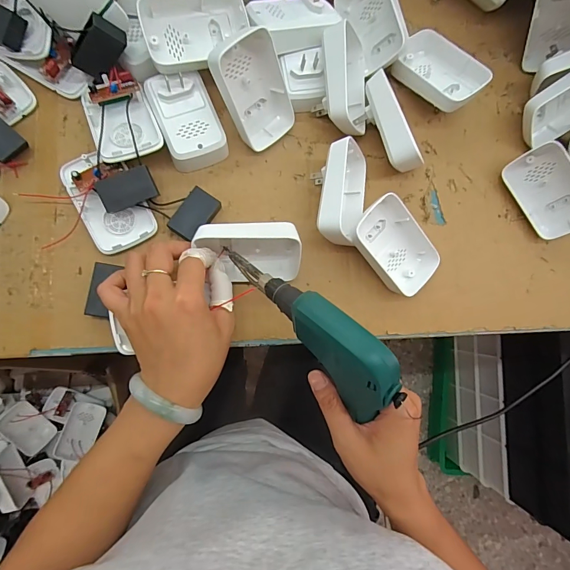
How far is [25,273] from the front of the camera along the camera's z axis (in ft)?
1.086

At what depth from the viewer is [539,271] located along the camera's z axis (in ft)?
1.329

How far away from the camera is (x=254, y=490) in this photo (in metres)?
0.285

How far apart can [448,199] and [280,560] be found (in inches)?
14.48

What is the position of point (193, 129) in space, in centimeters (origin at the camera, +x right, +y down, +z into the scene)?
(-8.7, -14.7, 34.1)

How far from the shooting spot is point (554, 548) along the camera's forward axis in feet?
3.878

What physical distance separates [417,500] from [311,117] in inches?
14.85

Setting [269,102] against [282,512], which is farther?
[269,102]

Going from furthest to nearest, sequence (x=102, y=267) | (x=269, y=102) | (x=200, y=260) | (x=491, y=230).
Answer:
(x=491, y=230) → (x=269, y=102) → (x=102, y=267) → (x=200, y=260)

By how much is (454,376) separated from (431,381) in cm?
9.5

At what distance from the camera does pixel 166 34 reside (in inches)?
13.43

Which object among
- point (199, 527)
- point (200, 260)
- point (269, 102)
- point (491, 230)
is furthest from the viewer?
point (491, 230)

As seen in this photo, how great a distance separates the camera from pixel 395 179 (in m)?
0.392

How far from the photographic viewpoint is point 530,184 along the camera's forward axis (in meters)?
0.400

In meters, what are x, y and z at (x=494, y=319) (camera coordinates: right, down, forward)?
(0.227, 0.038, 0.392)

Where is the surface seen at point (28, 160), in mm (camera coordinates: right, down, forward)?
(-244, -119, 343)

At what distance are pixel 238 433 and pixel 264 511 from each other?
0.201 m

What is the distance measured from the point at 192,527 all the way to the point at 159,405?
86mm

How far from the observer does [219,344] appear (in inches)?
11.38

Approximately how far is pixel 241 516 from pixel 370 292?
230mm

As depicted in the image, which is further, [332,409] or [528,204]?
[528,204]

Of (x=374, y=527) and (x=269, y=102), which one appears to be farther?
(x=269, y=102)

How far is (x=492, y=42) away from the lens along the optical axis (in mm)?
425
